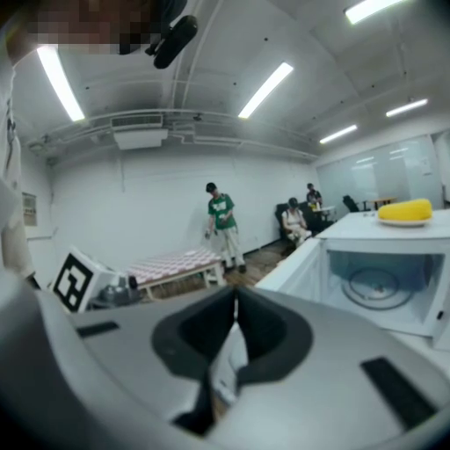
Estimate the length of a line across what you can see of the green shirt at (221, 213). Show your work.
True size ≈ 65.1 cm
Edges: (220, 195), (223, 228)
Size in pixels = √((223 - 220)² + (228 - 195)²) = 33 px
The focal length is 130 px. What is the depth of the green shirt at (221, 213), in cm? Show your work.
Distance = focal length × true size / size in pixels = 130 × 65.1 / 33 = 256.5 cm
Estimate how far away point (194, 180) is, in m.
2.89
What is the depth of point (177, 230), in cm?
266.6
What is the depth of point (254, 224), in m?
3.51
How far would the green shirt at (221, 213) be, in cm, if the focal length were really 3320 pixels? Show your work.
Distance = focal length × true size / size in pixels = 3320 × 65.1 / 33 = 6549.5 cm
